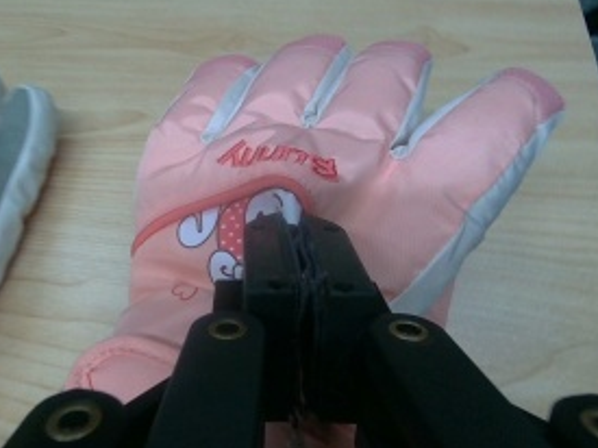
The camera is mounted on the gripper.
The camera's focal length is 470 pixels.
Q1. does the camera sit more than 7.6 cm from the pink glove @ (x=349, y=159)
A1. Yes

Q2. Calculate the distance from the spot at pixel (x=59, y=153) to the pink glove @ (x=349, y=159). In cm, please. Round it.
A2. ~16 cm

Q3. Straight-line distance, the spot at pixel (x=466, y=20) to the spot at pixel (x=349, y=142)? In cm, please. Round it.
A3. ~18 cm

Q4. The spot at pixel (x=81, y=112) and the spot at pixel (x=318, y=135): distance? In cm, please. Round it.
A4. ~16 cm

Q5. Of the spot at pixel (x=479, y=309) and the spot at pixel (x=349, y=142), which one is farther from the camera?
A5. The spot at pixel (x=479, y=309)

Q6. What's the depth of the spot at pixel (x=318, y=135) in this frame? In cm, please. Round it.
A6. ~14 cm

